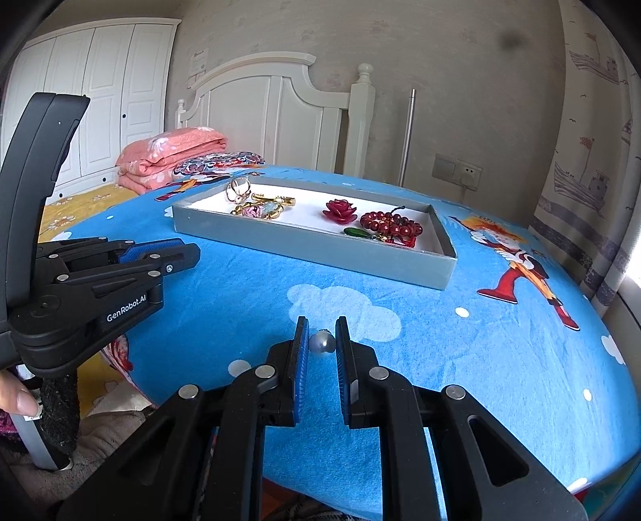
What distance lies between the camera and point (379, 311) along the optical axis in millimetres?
172

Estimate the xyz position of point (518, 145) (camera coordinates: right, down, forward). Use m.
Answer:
(0.664, -0.404, 0.564)

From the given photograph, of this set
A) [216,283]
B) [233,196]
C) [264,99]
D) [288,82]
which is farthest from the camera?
[264,99]

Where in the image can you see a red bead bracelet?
[387,225]

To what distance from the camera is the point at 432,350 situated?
0.142 m

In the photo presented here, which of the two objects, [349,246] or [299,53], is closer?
[349,246]

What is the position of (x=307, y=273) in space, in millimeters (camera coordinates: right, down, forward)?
(-12, 7, 205)

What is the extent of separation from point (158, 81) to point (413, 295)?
101.32 inches

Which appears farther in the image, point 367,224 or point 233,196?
point 233,196

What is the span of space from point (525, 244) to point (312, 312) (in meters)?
0.453

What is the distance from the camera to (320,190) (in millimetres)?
358

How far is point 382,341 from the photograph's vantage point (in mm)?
147

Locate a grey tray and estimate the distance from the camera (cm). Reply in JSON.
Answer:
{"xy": [313, 251], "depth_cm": 21.3}

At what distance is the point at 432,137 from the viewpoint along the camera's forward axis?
73.6cm

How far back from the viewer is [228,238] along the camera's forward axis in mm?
232

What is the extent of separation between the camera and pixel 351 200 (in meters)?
0.347

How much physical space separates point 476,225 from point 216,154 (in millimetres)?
1006

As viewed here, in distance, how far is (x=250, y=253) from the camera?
0.736ft

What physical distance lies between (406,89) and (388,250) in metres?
0.855
